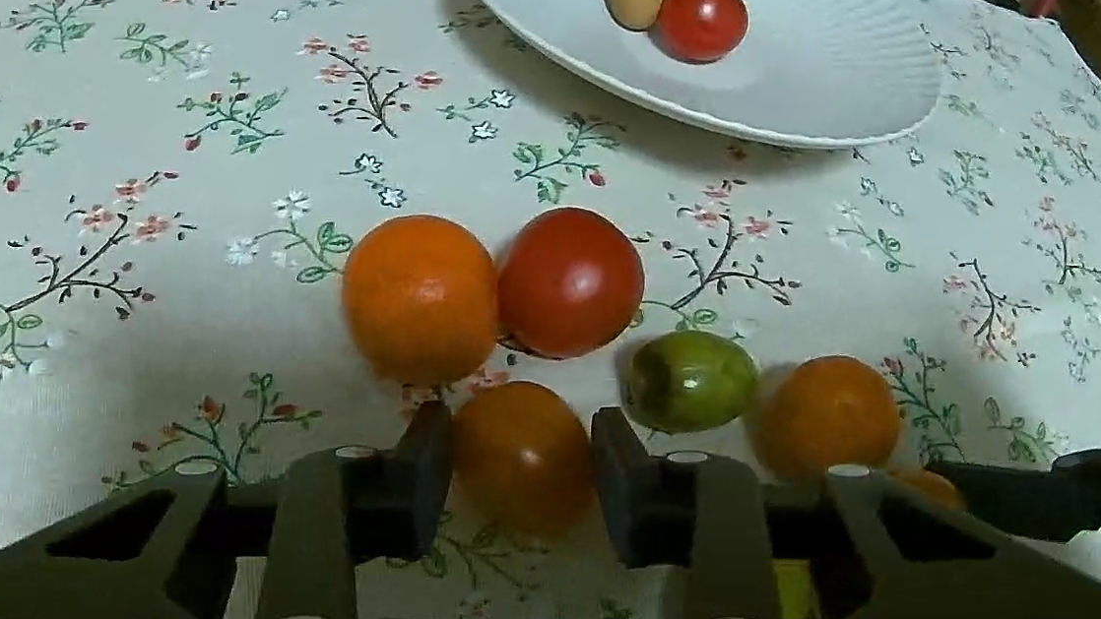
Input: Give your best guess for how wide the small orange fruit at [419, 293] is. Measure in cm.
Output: It measures about 3.8 centimetres.
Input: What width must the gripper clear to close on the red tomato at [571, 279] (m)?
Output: 0.037 metres wide.
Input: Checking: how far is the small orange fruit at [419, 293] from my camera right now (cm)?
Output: About 17.1 centimetres from the camera.
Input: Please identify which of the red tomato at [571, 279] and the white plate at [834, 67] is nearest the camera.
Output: The red tomato, it seems.
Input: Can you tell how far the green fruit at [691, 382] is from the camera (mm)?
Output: It's 180 millimetres away.
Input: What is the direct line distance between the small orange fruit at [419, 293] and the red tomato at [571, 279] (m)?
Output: That's roughly 0.041 metres.
